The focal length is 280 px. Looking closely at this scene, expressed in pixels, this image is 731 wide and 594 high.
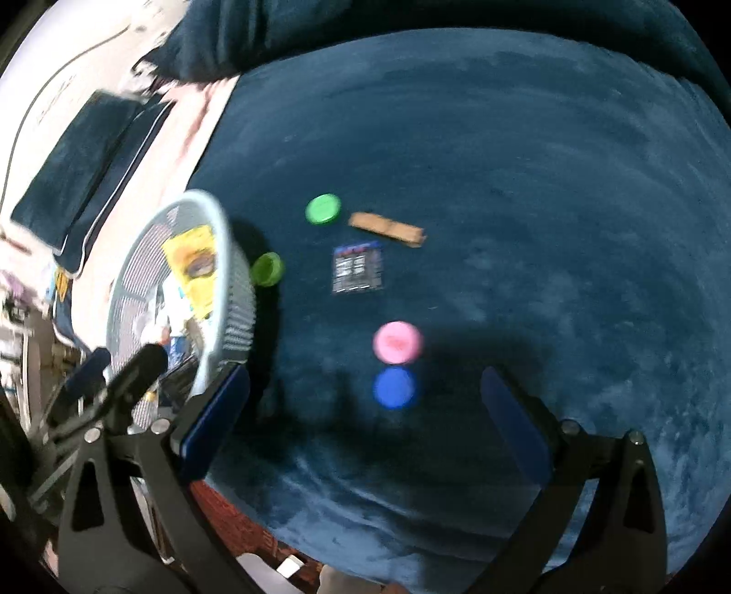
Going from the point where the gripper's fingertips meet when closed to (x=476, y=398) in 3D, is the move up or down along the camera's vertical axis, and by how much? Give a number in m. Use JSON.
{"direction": "down", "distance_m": 0.034}

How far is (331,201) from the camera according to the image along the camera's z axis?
0.246 meters

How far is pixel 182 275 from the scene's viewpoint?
22.7 centimetres

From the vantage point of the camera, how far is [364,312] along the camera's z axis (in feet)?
0.709

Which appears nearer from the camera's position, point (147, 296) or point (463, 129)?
point (463, 129)

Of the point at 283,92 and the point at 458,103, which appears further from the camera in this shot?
the point at 283,92

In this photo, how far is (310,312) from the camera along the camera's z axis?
0.233 metres

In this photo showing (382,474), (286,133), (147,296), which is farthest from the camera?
(286,133)

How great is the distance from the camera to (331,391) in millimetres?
205

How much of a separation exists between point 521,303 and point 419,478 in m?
0.141

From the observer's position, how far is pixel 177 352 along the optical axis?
0.731 feet

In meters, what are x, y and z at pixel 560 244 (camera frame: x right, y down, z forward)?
(0.152, -0.036, 0.173)

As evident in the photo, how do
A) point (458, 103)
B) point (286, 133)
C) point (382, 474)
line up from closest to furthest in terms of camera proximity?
point (382, 474)
point (458, 103)
point (286, 133)

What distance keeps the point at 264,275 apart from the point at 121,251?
0.455 metres

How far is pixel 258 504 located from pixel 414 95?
47.0 cm

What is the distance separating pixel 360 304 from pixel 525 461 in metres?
0.169

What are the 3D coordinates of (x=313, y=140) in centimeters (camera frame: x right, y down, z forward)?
(-5.8, -18.4, 30.3)

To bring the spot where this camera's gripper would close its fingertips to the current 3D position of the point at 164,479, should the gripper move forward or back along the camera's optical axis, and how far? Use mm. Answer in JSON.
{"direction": "back", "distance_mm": 86}

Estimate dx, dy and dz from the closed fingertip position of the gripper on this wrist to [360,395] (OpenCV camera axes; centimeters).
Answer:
(-0.1, 3.9, 6.7)

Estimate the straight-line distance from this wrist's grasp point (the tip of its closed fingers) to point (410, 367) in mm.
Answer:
72

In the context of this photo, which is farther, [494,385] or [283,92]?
[283,92]

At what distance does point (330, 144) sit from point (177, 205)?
18.6 centimetres

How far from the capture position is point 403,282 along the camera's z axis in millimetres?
212

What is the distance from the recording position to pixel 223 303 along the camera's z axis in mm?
174

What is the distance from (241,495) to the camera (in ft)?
0.677

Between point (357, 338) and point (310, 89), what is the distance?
0.390 m

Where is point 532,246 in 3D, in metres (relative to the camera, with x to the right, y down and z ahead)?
(0.129, -0.035, 0.182)
